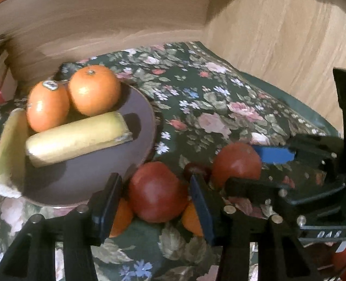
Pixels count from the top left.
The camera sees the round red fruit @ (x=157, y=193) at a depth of 0.11m.
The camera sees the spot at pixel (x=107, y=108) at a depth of 0.18m.
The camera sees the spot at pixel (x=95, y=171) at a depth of 0.15m.
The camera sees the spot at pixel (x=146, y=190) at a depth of 0.11m.
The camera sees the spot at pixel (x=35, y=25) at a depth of 0.18m.
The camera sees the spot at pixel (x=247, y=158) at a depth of 0.13m.
